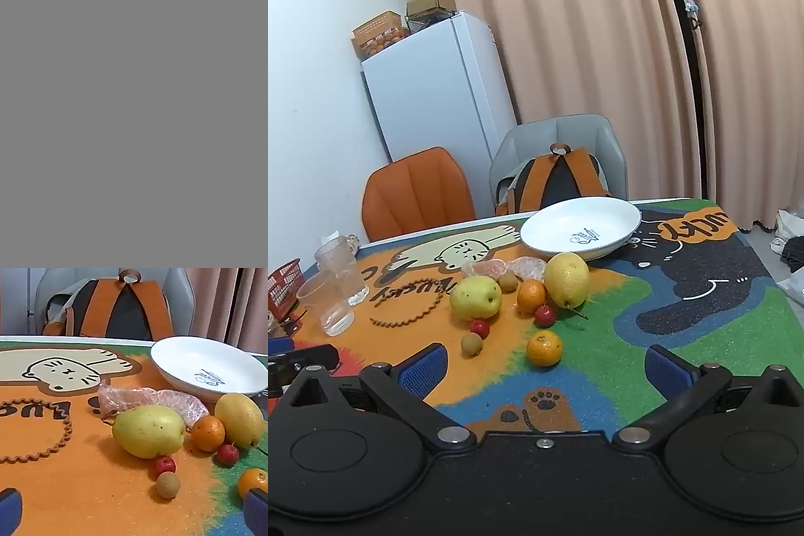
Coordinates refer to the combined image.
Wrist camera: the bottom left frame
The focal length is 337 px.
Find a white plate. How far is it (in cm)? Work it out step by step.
Position in the image: (209, 369)
Edges: (151, 350), (264, 388)
Apparent size = √((264 - 151)² + (388 - 350)²) = 119 px
True size ≈ 19.6 cm
Depth = focal length × true size / apparent size = 337 × 19.6 / 119 = 55.5 cm
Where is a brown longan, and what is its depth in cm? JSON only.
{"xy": [168, 485], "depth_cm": 32.9}
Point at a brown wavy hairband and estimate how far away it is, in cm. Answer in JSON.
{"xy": [13, 459], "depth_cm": 35.0}
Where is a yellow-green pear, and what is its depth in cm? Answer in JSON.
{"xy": [147, 431], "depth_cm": 35.2}
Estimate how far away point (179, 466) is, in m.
0.381
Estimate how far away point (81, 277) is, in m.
0.951
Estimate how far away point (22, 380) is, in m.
0.494
